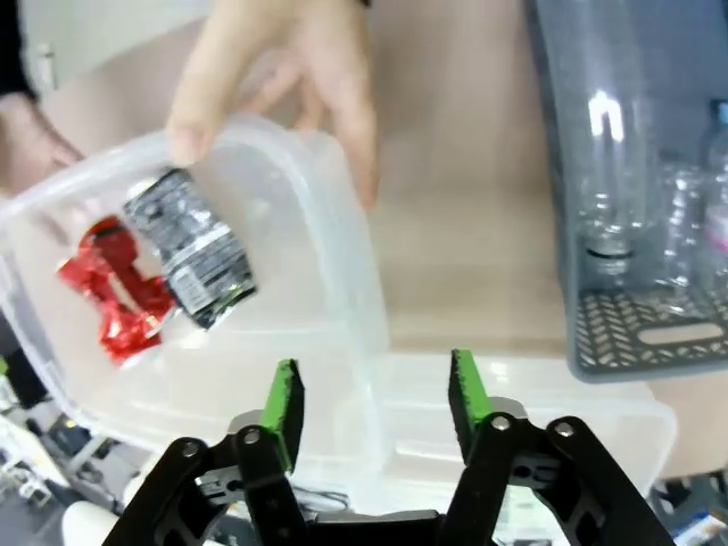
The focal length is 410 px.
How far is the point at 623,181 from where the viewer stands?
29.9cm

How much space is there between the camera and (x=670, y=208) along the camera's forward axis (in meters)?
0.294

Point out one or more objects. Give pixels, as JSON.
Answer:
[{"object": "black packet", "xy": [195, 259]}]

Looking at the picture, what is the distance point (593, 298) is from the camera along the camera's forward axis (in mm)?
340

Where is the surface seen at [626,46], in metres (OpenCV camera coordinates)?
(0.213, -0.192, 0.248)

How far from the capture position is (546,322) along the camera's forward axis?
0.375 metres

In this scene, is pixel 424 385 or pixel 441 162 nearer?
pixel 441 162

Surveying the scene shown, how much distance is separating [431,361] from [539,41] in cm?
32.5

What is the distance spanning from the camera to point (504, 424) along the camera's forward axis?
0.340 feet

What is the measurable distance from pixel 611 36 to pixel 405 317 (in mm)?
327

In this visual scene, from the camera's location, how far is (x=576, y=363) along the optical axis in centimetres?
25.3

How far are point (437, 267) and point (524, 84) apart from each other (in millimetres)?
182

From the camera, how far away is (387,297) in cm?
40.8

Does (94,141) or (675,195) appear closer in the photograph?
(675,195)

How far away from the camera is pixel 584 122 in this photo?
28.8cm

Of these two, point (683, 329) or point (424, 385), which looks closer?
point (683, 329)

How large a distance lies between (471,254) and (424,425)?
0.740ft

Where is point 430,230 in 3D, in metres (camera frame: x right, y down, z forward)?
(0.059, -0.046, 0.366)
